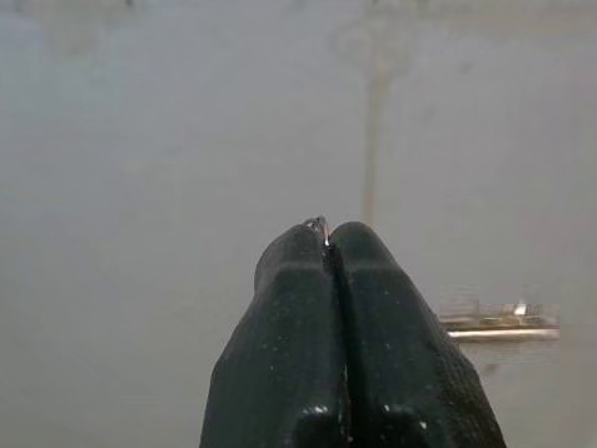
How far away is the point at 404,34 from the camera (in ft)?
1.107

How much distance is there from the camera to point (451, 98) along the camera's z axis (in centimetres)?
36.0

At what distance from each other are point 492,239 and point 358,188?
0.122 m

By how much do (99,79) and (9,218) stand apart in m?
0.180

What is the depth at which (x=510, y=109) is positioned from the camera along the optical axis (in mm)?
361

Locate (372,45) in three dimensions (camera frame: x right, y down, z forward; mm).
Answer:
(50, -121, 343)

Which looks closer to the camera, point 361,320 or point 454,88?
point 361,320

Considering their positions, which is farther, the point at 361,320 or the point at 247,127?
the point at 247,127

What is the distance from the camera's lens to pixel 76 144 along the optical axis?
409 mm

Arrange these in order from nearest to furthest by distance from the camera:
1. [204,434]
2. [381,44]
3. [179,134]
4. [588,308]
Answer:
[204,434] → [381,44] → [179,134] → [588,308]

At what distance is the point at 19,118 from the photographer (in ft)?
1.307

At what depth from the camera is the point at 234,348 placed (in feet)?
0.217

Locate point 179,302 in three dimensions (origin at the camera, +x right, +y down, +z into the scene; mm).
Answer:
(-119, 78, 501)

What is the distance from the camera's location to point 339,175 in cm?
40.4

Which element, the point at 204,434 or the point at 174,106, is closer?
the point at 204,434

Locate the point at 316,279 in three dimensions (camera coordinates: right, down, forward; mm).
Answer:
(2, 8, 73)

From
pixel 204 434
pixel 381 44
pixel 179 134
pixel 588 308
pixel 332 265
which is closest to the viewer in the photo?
pixel 204 434

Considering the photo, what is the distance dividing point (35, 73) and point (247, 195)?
188mm

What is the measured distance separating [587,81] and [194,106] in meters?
0.276

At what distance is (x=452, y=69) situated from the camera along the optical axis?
0.348 meters

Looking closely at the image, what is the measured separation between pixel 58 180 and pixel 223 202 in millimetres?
147

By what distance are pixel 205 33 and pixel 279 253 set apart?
0.304 metres

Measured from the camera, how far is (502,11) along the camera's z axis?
0.324 m
